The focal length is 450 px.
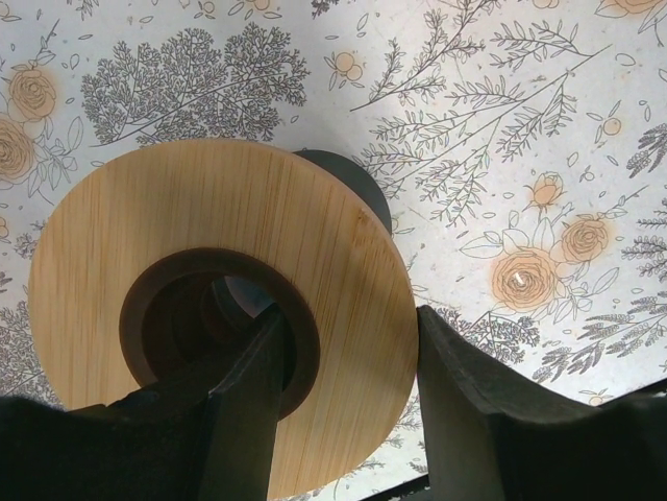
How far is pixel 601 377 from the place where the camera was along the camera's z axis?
0.923ft

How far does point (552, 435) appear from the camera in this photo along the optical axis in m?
0.04

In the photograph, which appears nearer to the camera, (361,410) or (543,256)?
(361,410)

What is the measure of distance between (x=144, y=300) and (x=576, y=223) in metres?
0.23

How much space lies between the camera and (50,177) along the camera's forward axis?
0.929ft

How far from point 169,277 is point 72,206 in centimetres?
3.3

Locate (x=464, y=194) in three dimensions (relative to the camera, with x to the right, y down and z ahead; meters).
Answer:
(0.076, -0.032, 0.256)

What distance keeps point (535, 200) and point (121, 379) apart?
224mm

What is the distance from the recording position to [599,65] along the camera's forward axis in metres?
0.23

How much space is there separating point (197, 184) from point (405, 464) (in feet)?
0.92

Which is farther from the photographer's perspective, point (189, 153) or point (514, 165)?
point (514, 165)

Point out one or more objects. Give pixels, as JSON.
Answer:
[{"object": "wooden ring", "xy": [176, 209]}]

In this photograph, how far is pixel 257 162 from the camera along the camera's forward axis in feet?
0.39

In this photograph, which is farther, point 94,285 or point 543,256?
point 543,256

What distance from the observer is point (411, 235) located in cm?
26.7

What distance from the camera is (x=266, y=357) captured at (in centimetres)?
10.9

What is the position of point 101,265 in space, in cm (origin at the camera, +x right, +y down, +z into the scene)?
(-6.6, 0.4, 13.1)

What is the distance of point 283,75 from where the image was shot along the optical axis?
24.8 cm
